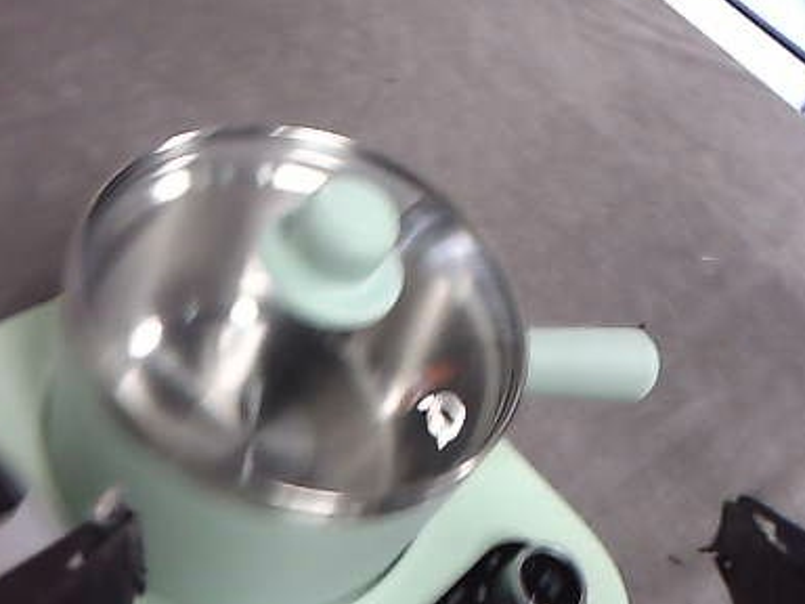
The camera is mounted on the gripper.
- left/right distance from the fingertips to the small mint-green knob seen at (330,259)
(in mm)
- Approximately 33 mm left.
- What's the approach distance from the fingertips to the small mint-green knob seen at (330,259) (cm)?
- That'd be 17.7 cm.
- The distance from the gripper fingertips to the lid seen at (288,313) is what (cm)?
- Estimated at 18.3 cm.
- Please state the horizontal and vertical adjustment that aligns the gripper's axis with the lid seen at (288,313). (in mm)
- It's 46 mm left and 37 mm down in the gripper's frame.
